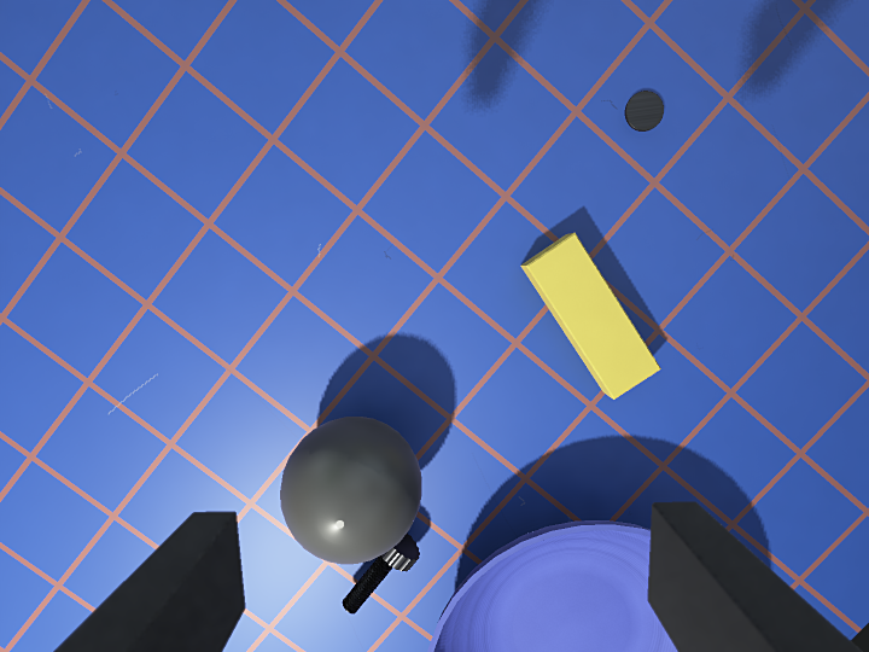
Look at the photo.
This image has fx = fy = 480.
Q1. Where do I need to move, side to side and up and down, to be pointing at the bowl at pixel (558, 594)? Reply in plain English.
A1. Approximately 6.7 centimetres to the right and 12.6 centimetres down.

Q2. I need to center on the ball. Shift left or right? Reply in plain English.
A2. Going by the photo, left.

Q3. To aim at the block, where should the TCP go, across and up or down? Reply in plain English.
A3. I'd say 7.5 centimetres to the right and 3.4 centimetres up.

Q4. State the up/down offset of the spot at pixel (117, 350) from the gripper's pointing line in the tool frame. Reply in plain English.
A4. Move 1.3 centimetres up.

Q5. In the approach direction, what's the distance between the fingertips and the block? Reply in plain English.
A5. That'd be 14.2 centimetres.

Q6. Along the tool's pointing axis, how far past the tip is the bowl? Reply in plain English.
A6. About 15.0 centimetres.

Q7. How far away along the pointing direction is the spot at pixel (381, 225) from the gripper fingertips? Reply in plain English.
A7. 15.8 centimetres along the approach axis.

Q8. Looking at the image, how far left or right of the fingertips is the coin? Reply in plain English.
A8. Estimate: 10.1 centimetres to the right.

